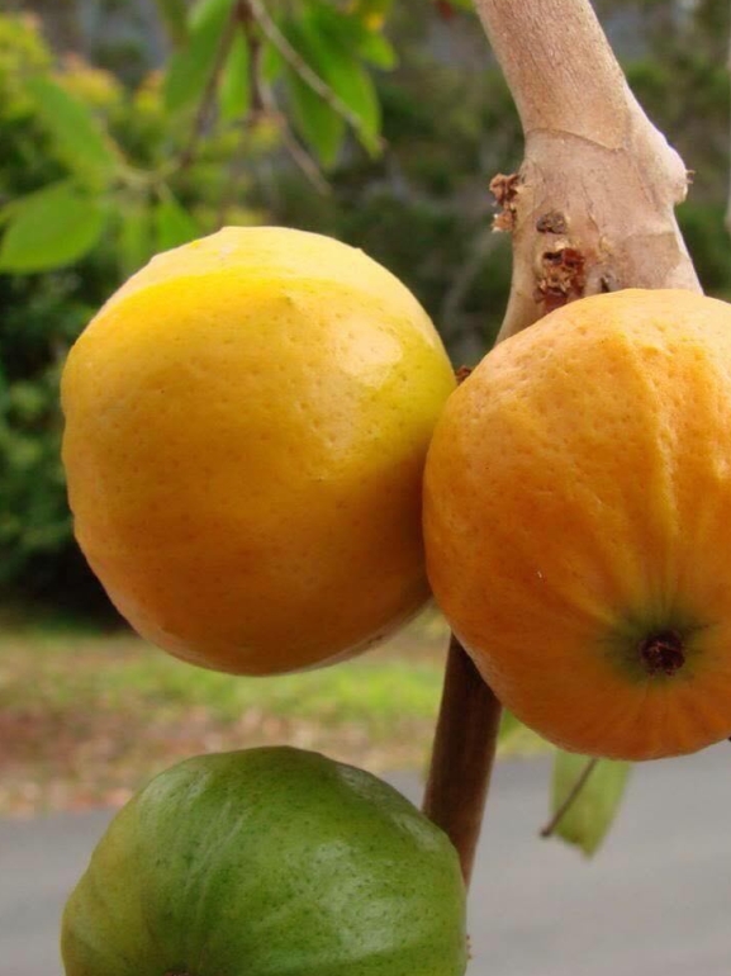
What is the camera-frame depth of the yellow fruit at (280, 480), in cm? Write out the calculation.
Edges: (258, 227), (258, 676)
Real size across the line of sight ≈ 4.3 cm
Size in pixels = 676 - 227 = 449 px
Focal length ≈ 2270 px
Depth = focal length * real size / size in pixels = 2270 * 4.3 / 449 = 21.7 cm
